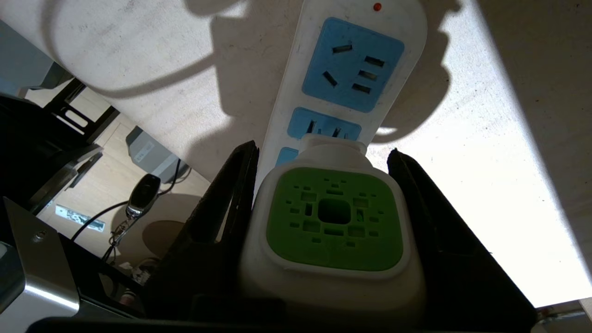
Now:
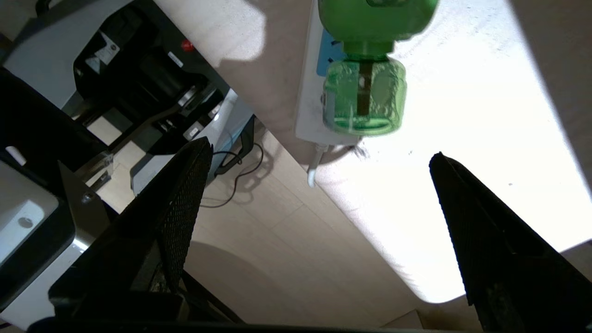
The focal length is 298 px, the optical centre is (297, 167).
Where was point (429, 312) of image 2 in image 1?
hidden
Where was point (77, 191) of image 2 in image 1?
[27, 231]
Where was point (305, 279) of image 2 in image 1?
hidden
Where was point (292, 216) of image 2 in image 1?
hidden
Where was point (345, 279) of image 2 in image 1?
hidden
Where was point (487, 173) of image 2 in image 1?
hidden
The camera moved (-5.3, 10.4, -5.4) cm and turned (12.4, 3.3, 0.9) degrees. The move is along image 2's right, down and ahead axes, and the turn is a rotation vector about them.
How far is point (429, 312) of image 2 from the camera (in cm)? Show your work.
Match in image 1: hidden, so can't triangulate
Depth ≈ 139.7 cm
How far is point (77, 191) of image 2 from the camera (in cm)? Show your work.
Match in image 1: (27, 231)
Lens distortion: small
Corrected for the turn = (27, 231) rotated by (-12.4, -3.3, -0.9) degrees = (-28, 314)
Shift in y = 314 - 191 = 123 px
Pixels from centre = 314 - 167 = 147 px
Depth = (focal length × move down - pixels from centre × move ahead) / shift = (298 × 10.4 - 147 × (-5.4)) / 123 = (3099.2 - (-793.8)) / 123 = 3893 / 123 = 31.7 cm
